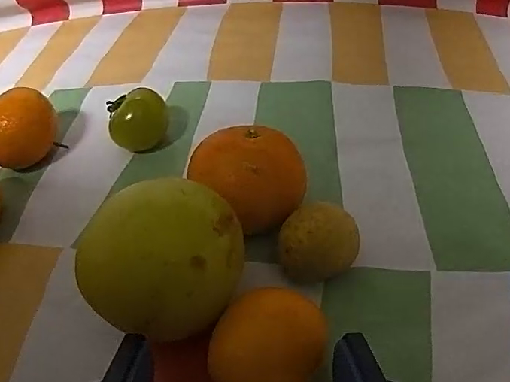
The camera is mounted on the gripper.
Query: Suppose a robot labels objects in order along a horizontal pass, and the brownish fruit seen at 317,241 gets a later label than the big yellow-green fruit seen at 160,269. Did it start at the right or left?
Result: left
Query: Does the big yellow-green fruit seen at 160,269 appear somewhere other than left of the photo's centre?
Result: no
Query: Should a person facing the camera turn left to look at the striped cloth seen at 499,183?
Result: yes
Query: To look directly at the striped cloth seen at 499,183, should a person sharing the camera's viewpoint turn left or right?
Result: right
